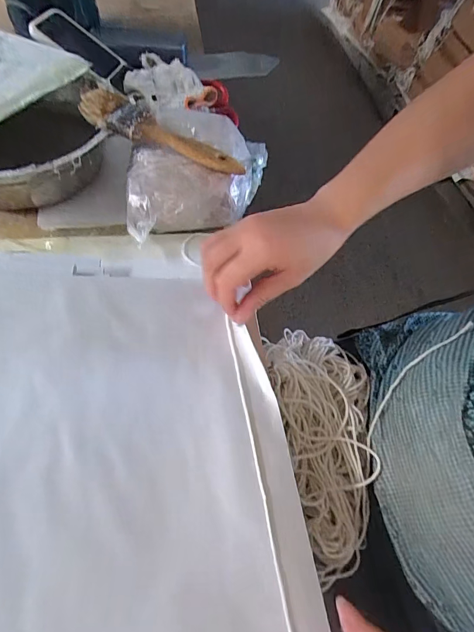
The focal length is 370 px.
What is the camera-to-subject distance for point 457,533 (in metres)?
0.252

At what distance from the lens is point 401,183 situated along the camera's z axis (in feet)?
1.064

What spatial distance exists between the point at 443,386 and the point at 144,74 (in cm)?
52.0

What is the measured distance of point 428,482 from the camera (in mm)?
279

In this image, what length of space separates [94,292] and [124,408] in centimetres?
10.6

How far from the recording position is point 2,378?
0.277m

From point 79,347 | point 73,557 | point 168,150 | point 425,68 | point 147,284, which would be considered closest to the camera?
point 73,557

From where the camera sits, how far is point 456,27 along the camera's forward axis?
1495mm

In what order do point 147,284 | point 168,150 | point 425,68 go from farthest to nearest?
point 425,68, point 168,150, point 147,284

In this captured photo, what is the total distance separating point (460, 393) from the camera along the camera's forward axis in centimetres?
27.8

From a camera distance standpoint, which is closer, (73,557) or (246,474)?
(73,557)

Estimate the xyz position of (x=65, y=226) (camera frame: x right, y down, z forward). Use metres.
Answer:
(-0.193, -0.101, 0.414)

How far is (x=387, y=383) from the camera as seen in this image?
1.198 ft

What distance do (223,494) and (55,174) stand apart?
0.337m

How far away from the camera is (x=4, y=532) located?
9.16 inches

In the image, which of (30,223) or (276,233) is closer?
(276,233)

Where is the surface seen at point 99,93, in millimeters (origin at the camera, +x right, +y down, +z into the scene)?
(-144, -232, 386)

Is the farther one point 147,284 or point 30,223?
point 30,223

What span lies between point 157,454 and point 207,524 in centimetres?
6.1

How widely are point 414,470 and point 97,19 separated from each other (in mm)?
782

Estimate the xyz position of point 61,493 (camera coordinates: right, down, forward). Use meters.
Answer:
(-0.120, 0.121, 0.252)

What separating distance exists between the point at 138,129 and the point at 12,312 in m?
0.224

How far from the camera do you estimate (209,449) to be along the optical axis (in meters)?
0.287
